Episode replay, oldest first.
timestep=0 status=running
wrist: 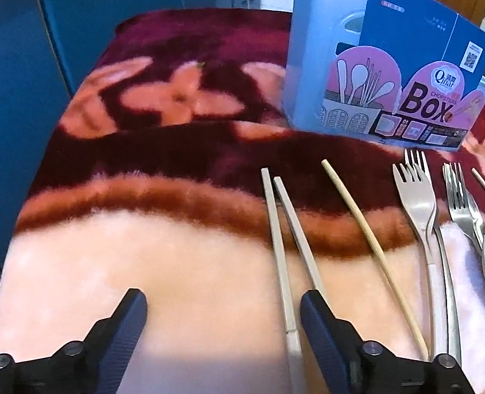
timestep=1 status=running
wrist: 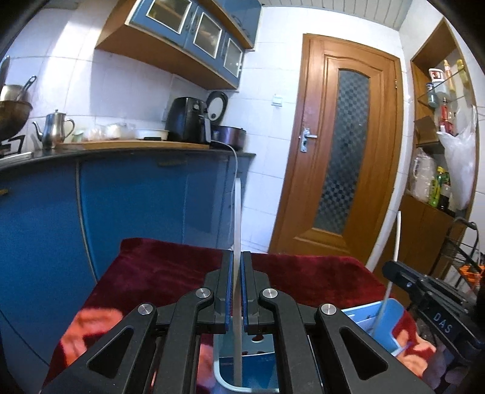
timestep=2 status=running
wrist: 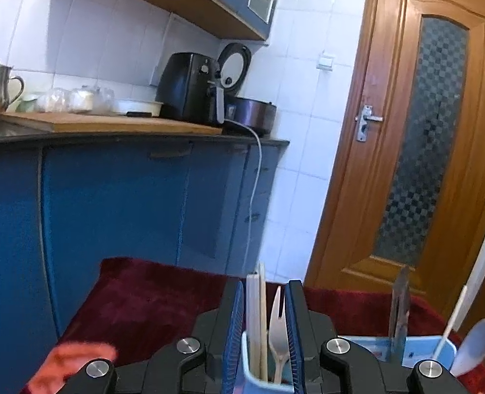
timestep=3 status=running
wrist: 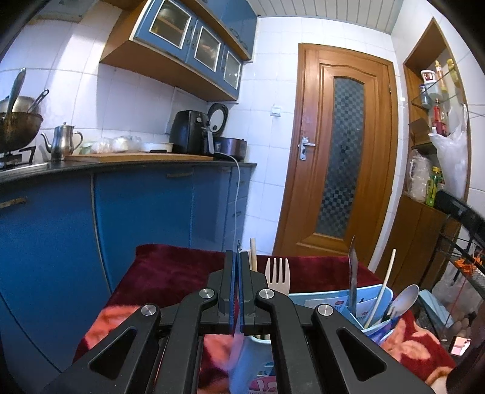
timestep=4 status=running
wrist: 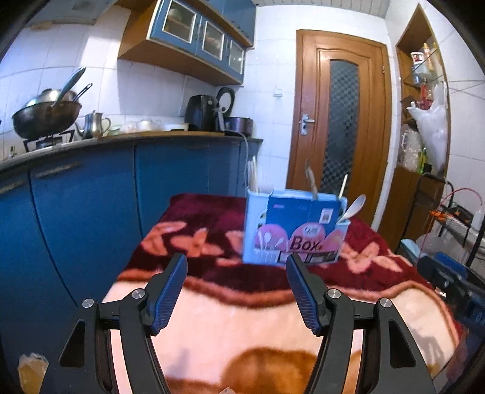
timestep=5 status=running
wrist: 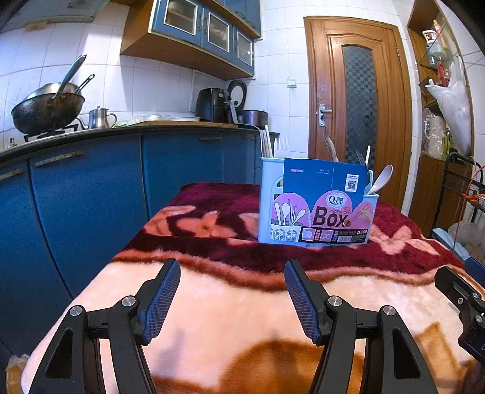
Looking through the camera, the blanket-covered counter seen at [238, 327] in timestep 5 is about 135 mm away.
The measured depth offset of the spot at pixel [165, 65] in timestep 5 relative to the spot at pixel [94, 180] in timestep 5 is 613 mm.
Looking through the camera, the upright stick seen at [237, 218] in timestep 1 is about 138 mm away.
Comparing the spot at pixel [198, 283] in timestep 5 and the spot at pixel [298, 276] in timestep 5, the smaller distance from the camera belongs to the spot at pixel [298, 276] in timestep 5.
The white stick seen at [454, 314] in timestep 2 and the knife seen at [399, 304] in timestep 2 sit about 76 mm from each other.
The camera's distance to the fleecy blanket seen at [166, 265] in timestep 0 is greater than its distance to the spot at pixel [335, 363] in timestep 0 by 53 mm.
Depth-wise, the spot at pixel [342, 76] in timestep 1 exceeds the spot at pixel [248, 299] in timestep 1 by 906 mm.
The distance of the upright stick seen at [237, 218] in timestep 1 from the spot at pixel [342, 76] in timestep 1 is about 1517 mm.
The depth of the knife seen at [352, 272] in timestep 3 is 159 mm.
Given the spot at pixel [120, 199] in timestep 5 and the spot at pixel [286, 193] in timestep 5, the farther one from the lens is the spot at pixel [120, 199] in timestep 5.
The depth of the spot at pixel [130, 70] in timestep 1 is 715 mm.
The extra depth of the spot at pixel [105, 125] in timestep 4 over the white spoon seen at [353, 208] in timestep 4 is 426 mm.
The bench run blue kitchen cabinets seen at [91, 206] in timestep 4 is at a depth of 446 mm.
